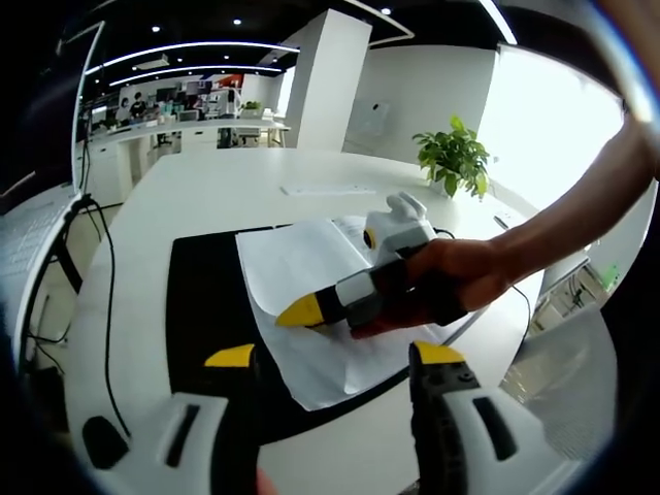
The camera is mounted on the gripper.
How far away does the page located at (x=309, y=269) sit from the point where this was shot? Answer: Approximately 0.31 metres.
farther from camera: the point at (x=343, y=344) than the point at (x=510, y=235)? Answer: Yes.
the point at (x=496, y=200) vs the point at (x=192, y=103), which is further away Answer: The point at (x=192, y=103).
what depth is the point at (x=190, y=130) at Answer: Approximately 1.59 metres.
